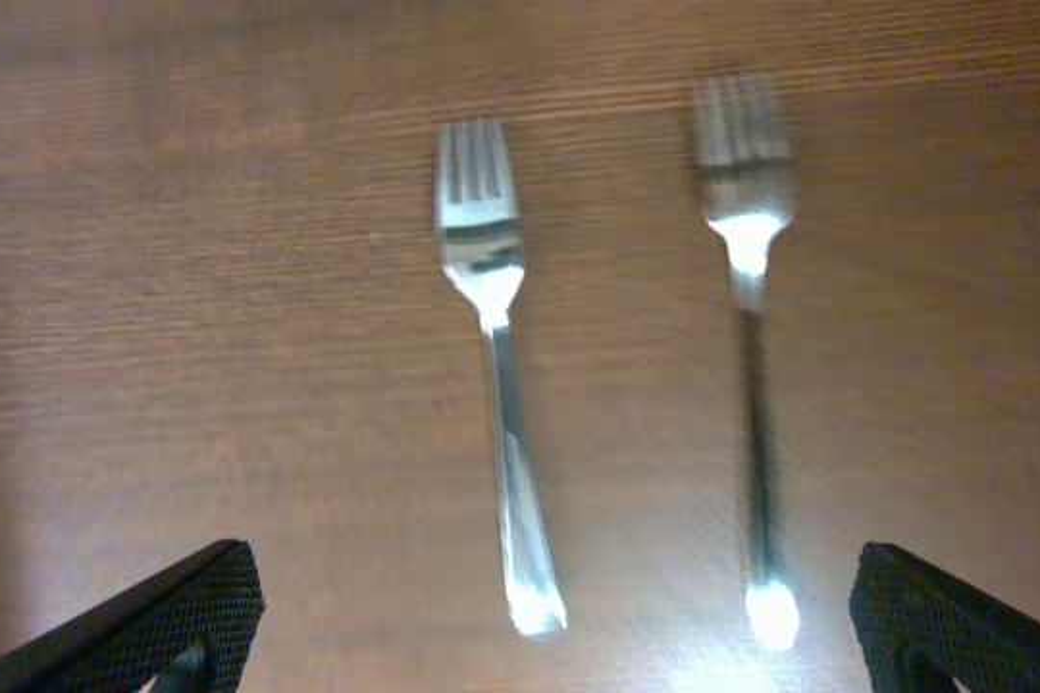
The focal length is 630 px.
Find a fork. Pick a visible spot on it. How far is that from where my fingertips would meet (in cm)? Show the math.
Where the fingertips would meet: pixel (547, 573), depth ~ 9.5 cm
Fork: pixel (474, 195), depth ~ 21.3 cm
Forward = object depth - fingertip depth = 21.3 - 9.5 = 11.8 cm
Right of the fingertips ~ -2.5 cm
Down from the fingertips ~ -8.6 cm
Total distance = sqrt(forward**2 + right**2 + down**2) = sqrt(11.8**2 + (-2.5)**2 + (-8.6)**2) = 14.8 cm
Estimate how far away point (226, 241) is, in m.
0.22
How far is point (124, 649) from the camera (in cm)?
6.7
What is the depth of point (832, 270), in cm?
22.2
